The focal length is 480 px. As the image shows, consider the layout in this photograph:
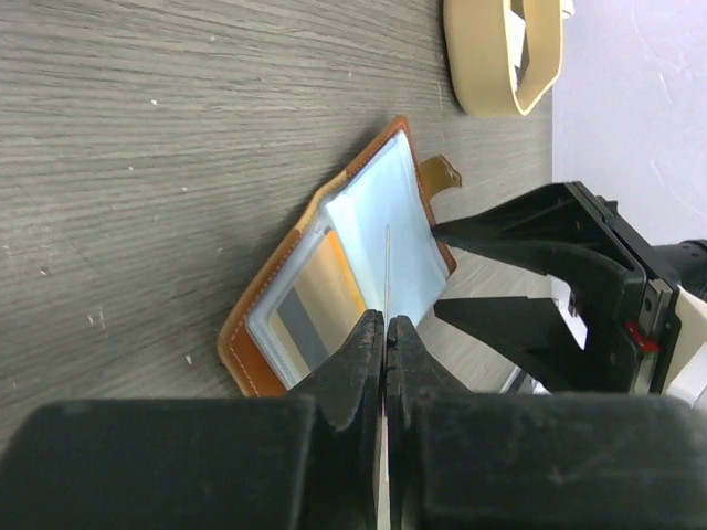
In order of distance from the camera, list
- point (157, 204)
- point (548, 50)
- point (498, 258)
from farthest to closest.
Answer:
point (548, 50), point (498, 258), point (157, 204)

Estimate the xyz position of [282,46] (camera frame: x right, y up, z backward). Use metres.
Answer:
(-0.027, 0.083, -0.184)

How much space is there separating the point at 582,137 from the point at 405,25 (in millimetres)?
449

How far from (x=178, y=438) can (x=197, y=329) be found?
0.130m

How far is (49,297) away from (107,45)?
2.62 inches

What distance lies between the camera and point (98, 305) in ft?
0.430

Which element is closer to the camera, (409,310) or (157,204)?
(157,204)

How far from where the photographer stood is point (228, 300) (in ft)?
0.550

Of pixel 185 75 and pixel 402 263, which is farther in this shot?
pixel 402 263

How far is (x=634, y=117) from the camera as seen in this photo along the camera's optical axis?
0.582 meters

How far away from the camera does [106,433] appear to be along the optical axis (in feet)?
0.112

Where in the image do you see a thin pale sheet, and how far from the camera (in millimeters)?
(388, 260), 237 millimeters

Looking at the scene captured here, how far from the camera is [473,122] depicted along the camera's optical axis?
1.176 ft

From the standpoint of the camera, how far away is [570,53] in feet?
1.966

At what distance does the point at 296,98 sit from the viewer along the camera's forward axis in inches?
7.57

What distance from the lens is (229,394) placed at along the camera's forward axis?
170mm

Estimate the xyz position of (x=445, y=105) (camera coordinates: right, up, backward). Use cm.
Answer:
(6.2, 10.6, -31.5)

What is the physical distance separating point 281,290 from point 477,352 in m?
0.262
